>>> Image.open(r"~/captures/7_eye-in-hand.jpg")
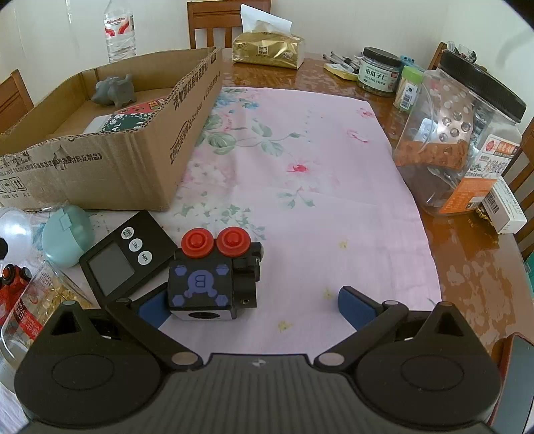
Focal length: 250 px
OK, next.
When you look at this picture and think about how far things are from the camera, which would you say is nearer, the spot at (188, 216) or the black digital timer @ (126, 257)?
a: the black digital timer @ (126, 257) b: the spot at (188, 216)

a

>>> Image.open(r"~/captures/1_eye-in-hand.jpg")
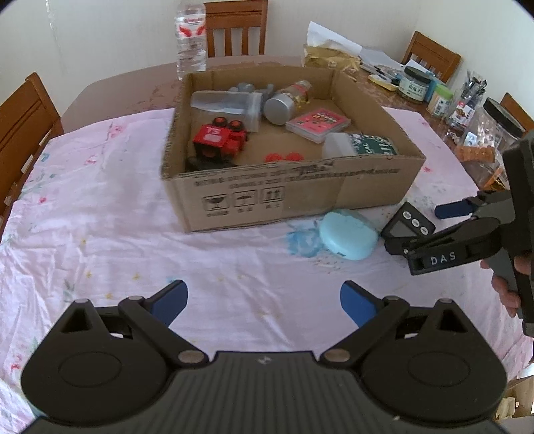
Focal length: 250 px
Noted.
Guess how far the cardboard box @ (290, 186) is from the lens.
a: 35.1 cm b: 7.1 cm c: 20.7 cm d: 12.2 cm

c

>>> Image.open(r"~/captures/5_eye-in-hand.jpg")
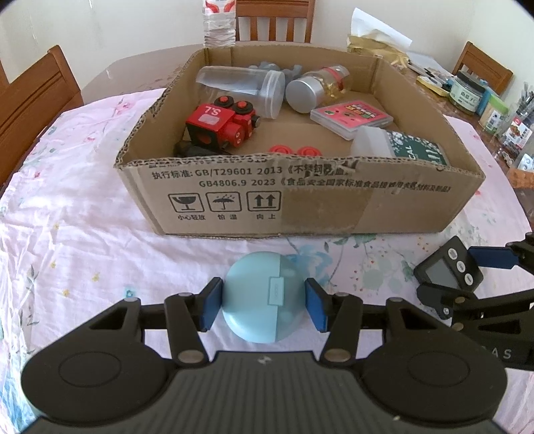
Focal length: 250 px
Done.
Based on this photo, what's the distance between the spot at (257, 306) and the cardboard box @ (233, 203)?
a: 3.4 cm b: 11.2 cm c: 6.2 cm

c

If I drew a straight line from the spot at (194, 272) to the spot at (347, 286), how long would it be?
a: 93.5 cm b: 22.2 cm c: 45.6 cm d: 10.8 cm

d

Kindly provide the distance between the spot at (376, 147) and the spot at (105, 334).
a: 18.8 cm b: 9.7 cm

a

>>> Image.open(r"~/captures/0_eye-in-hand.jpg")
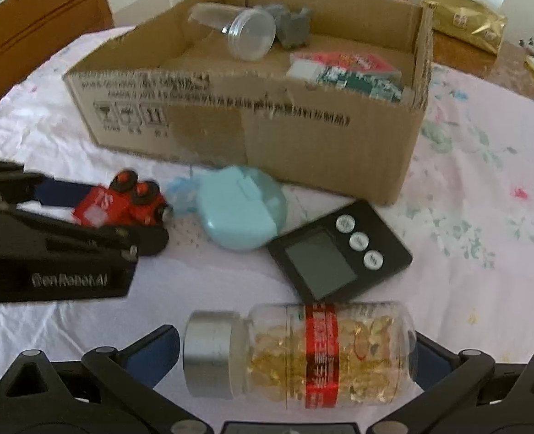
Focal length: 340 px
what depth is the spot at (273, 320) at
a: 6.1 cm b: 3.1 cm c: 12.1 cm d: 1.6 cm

c

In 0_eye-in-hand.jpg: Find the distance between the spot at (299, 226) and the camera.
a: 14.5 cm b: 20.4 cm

b

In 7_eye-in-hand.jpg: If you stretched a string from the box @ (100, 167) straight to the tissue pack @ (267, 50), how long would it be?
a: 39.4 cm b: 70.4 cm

a

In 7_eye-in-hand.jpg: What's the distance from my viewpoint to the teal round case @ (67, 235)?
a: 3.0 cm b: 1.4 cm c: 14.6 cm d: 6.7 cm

c

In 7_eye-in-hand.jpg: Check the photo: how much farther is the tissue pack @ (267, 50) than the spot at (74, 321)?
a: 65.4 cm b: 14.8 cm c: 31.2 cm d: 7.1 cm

c

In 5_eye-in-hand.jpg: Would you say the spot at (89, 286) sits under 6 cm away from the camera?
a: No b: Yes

a

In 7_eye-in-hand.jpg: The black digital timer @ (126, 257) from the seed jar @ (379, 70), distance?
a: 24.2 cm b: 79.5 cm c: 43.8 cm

c

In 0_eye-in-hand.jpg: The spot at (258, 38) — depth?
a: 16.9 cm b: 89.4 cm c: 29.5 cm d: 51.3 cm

c

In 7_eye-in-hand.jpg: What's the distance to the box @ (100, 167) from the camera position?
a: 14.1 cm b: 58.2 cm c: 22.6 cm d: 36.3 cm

a

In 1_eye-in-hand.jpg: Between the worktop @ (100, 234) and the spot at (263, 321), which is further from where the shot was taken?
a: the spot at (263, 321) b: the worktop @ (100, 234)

b

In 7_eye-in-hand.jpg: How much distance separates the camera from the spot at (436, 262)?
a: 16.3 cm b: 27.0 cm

a

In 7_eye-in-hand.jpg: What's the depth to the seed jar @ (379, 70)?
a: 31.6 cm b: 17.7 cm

a

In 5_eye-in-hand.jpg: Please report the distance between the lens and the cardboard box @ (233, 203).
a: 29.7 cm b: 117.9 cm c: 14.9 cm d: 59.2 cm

c

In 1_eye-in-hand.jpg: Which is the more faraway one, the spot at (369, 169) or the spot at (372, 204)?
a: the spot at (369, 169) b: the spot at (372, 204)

b

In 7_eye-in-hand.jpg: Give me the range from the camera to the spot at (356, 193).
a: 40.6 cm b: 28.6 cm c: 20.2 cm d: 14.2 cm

c

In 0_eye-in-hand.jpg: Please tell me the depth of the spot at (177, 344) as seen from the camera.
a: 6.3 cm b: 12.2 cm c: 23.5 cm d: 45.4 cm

b

